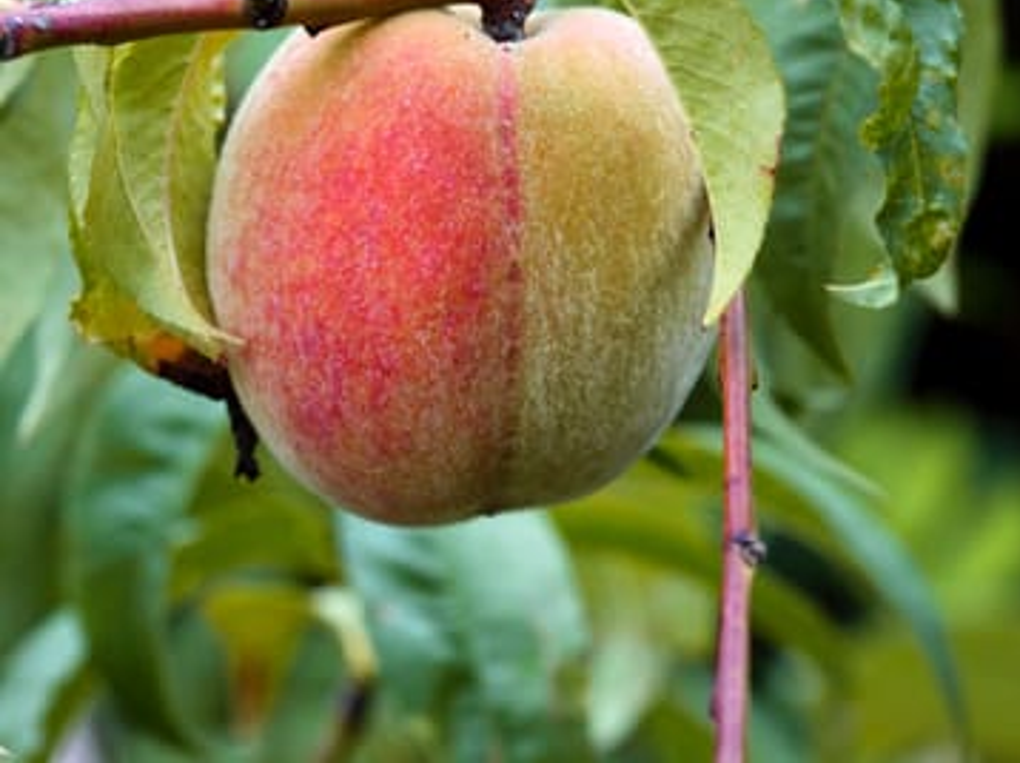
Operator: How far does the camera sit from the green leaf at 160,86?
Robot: 19.8in
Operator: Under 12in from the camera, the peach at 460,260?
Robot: no
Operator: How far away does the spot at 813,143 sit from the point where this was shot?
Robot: 23.5in
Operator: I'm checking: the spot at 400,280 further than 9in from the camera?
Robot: yes
